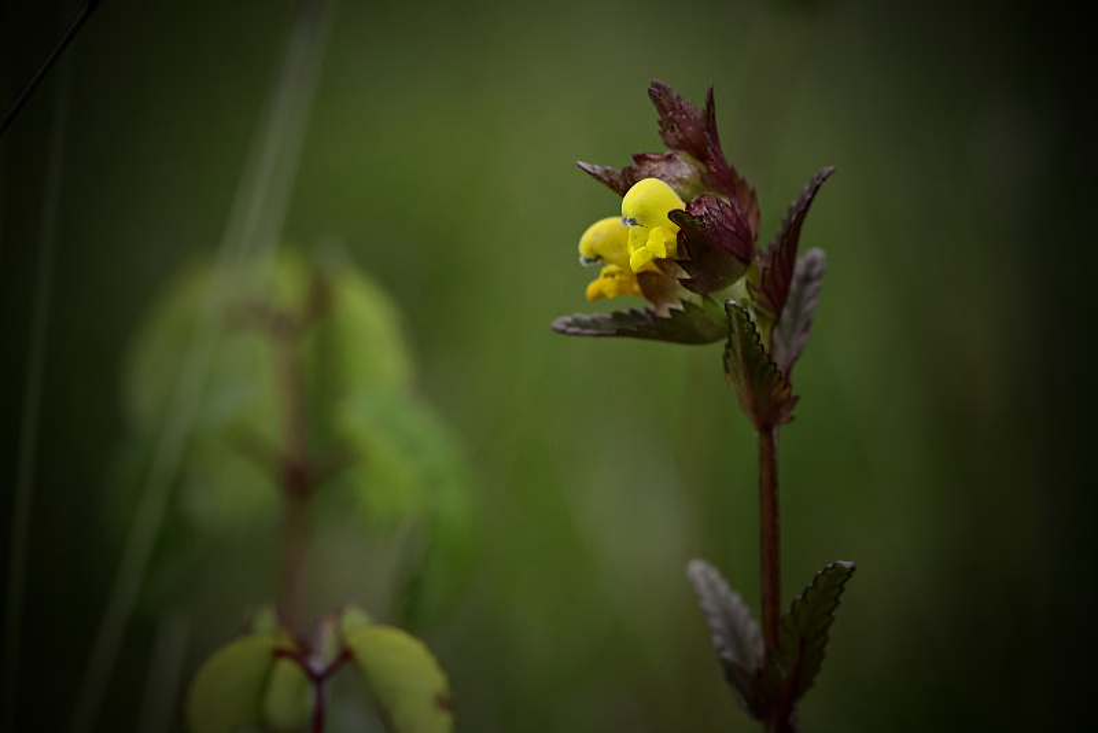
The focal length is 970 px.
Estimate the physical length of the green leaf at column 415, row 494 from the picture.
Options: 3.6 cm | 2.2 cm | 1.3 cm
3.6 cm
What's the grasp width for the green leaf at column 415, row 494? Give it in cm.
1.9 cm
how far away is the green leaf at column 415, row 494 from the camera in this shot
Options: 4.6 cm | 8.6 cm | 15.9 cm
15.9 cm
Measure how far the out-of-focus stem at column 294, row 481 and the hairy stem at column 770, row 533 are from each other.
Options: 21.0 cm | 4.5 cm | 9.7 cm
9.7 cm
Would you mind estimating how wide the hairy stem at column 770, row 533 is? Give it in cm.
0.2 cm
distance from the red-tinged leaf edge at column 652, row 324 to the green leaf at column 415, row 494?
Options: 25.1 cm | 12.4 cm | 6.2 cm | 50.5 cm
6.2 cm
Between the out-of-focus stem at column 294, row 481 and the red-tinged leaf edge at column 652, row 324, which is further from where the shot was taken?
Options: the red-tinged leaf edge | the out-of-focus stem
the out-of-focus stem
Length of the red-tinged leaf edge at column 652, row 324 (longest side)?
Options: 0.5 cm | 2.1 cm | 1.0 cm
2.1 cm
